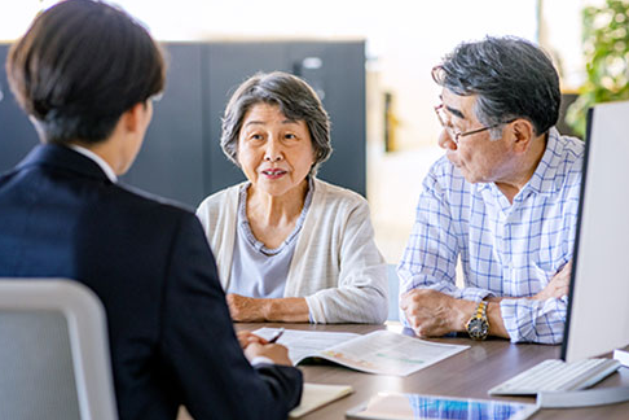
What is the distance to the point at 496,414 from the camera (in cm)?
143

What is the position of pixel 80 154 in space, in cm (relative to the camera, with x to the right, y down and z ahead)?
(-31, -7, 129)

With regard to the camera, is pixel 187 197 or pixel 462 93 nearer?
pixel 462 93

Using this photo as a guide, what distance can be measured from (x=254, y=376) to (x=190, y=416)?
0.11 meters

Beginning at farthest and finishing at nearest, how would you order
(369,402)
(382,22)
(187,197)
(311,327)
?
(382,22) > (187,197) > (311,327) > (369,402)

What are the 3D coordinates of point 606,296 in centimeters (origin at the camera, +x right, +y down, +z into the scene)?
(44, 13, 146)

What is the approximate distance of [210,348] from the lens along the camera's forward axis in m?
1.25

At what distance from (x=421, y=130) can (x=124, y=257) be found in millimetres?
9602

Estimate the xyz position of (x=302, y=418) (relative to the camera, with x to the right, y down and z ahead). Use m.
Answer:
(-0.02, 0.31, 1.43)

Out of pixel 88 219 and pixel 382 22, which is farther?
pixel 382 22

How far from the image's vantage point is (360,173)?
6.31 meters

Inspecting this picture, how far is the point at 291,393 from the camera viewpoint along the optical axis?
55.7 inches

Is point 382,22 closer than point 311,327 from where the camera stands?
No

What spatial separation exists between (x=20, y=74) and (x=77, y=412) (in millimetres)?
463

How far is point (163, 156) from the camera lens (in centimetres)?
646

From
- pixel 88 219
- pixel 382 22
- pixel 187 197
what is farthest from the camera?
pixel 382 22

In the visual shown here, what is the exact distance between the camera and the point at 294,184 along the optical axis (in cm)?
245

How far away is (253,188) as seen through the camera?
255cm

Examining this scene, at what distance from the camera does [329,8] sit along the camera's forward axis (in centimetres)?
787

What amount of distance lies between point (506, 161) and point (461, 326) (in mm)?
419

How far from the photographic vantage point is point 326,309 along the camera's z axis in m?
2.16

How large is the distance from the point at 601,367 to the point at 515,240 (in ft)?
1.74

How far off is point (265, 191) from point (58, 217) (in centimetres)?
123
